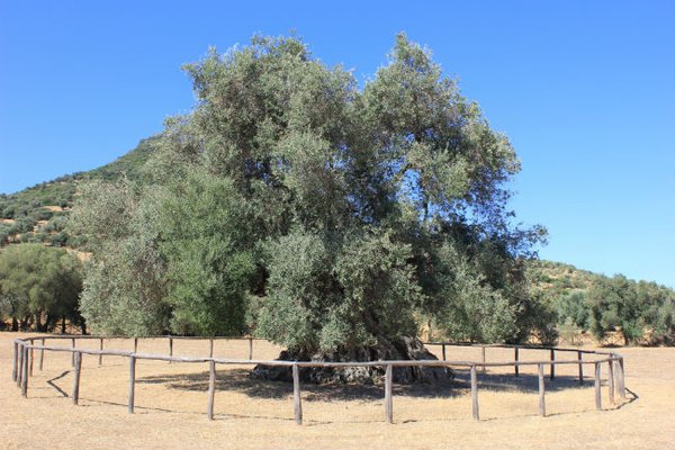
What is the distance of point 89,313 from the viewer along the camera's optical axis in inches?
782

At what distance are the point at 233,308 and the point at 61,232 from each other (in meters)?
64.1

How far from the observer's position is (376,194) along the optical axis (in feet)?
58.9

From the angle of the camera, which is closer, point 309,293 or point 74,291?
point 309,293

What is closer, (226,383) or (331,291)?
(331,291)

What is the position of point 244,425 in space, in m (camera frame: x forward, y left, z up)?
(12.48, 2.03, -4.39)

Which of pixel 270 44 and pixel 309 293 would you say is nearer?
pixel 309 293

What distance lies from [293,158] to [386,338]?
7.72 metres

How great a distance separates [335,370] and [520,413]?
7143mm

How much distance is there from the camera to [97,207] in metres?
20.6

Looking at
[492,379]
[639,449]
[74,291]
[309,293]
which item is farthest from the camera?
[74,291]

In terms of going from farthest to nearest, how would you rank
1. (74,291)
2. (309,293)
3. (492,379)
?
(74,291) > (492,379) > (309,293)

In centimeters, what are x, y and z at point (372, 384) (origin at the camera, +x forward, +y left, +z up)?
(1975, -123, -551)

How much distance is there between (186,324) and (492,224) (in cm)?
1129

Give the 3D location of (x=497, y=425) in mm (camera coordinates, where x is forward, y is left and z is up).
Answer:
(12891, -3622, -4537)

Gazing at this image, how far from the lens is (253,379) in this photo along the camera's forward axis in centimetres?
2075

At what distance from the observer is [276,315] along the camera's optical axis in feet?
50.7

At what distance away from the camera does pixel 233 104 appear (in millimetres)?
18328

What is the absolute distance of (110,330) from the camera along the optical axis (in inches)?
744

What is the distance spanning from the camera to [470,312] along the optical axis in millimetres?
17344

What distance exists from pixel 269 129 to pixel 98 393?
9259 mm

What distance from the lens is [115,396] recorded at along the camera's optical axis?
1612cm

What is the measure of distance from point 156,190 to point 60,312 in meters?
32.7
